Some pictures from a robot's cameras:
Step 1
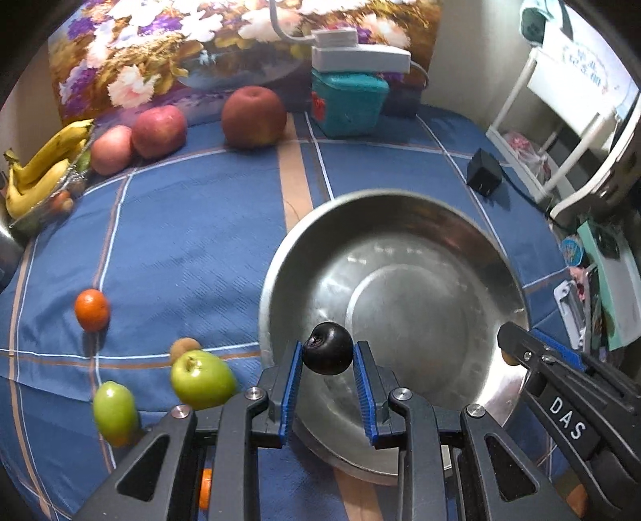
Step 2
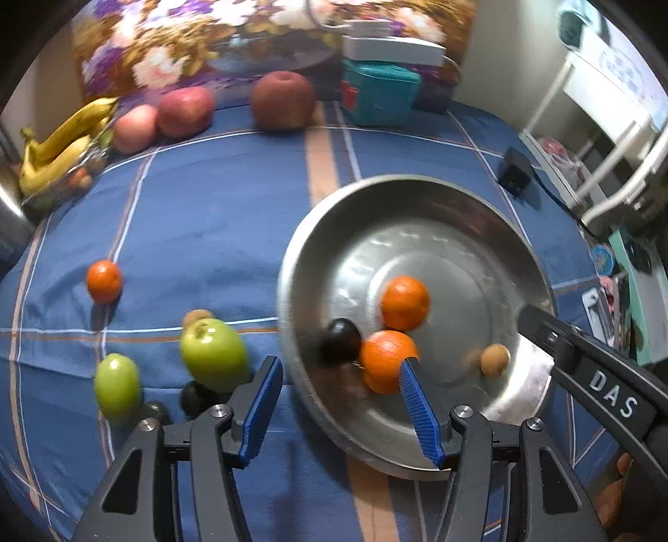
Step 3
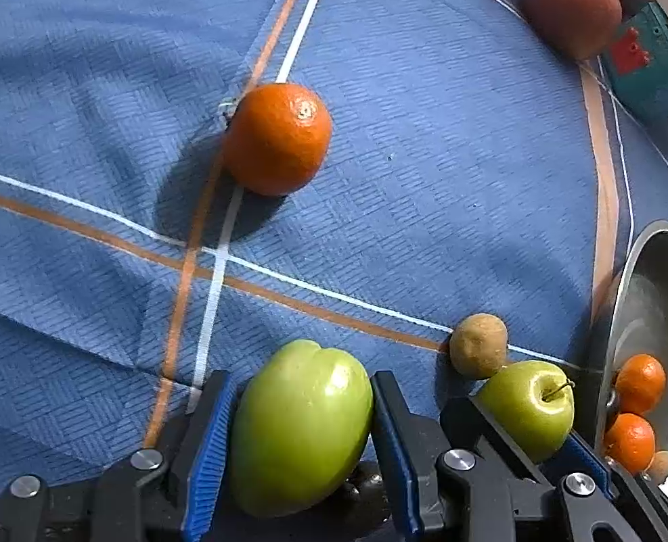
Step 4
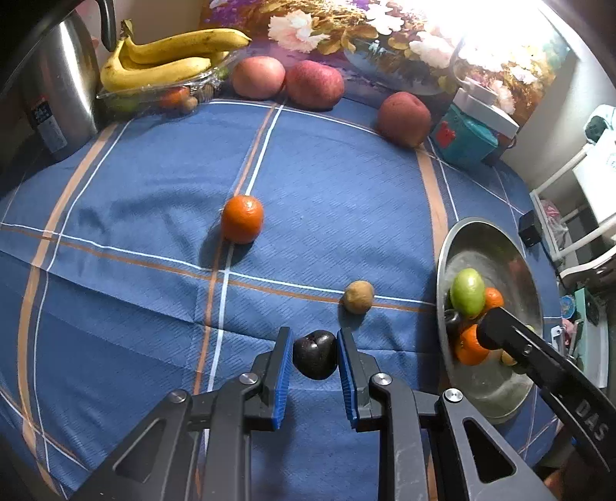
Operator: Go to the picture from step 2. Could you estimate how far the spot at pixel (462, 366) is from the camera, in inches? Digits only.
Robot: 7.0
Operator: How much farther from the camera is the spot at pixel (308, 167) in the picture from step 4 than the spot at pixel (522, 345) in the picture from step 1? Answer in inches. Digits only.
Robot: 4.7
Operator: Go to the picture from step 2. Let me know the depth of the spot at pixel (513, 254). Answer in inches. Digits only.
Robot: 7.9
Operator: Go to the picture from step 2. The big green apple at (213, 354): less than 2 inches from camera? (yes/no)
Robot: No
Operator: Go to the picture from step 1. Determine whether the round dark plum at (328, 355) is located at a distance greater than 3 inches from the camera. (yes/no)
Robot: Yes
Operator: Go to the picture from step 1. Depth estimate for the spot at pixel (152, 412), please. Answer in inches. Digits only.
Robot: 5.3
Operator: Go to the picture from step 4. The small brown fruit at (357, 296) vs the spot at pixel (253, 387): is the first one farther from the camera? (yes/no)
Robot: Yes
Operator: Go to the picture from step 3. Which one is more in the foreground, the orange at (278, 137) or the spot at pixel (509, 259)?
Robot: orange at (278, 137)
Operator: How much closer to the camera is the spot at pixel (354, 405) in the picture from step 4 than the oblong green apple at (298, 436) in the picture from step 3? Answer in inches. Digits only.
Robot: 1.0
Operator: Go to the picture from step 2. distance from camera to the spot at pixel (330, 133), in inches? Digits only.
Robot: 9.9
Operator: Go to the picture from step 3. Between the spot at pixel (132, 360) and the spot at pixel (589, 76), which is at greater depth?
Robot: spot at pixel (589, 76)
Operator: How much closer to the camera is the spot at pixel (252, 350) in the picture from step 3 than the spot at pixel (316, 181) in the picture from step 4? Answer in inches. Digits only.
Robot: 3.6
